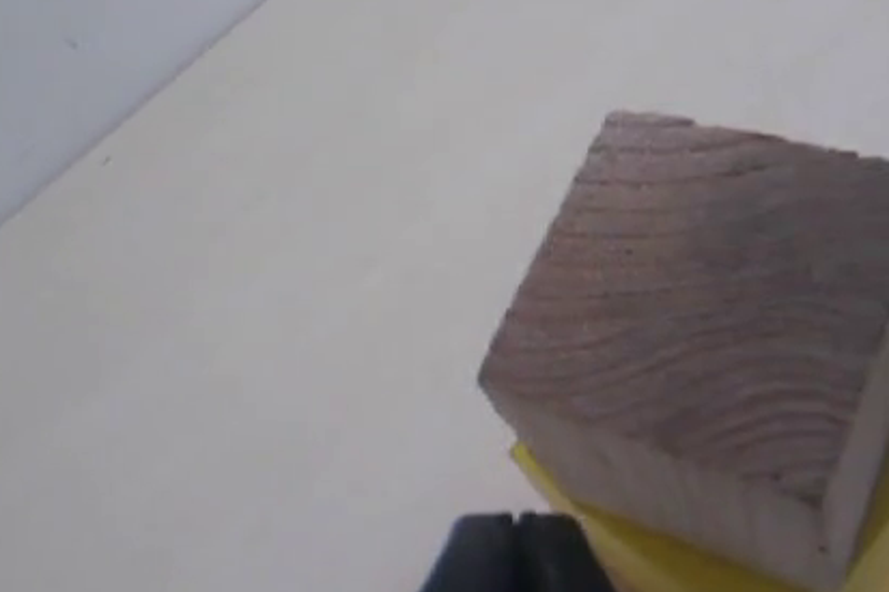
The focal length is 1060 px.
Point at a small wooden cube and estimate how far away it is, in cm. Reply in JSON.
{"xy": [707, 347], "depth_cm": 13.8}
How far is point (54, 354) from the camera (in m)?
0.430
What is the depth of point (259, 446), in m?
0.380
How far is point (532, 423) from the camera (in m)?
0.152
